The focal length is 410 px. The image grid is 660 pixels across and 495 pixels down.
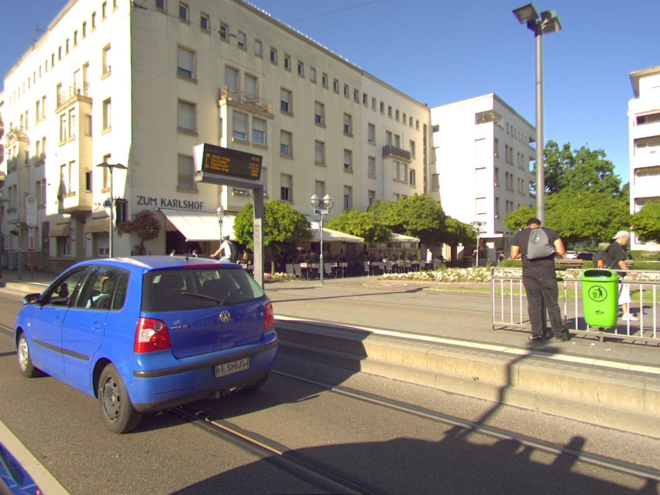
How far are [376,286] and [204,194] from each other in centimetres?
1411

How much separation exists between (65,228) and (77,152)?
588 cm

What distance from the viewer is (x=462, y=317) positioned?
787cm

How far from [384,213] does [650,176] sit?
26.8 metres

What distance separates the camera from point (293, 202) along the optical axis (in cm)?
3232

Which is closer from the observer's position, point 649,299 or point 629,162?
point 649,299

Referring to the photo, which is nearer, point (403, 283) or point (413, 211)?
point (403, 283)

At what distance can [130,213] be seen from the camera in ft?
74.1

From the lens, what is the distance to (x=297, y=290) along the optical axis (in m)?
3.74

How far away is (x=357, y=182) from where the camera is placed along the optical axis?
128ft

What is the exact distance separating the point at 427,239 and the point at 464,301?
82.8ft

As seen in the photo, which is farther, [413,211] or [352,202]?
[352,202]

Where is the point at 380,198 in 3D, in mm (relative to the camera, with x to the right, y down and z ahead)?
(5177, -4838, 42122)

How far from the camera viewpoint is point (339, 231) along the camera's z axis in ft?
91.9

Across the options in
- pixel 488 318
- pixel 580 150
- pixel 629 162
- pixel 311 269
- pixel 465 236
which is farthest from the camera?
pixel 580 150

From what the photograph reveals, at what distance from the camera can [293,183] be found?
32336mm

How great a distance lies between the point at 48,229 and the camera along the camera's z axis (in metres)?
32.8

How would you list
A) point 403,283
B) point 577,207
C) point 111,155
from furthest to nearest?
point 577,207
point 111,155
point 403,283

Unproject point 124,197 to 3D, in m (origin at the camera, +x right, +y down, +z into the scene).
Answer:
(-11.63, -2.74, 23.07)

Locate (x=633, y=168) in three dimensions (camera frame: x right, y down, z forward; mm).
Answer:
(29616, -7483, 40761)

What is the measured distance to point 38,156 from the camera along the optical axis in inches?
1339

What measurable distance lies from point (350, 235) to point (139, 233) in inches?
532

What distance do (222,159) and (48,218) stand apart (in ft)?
98.1
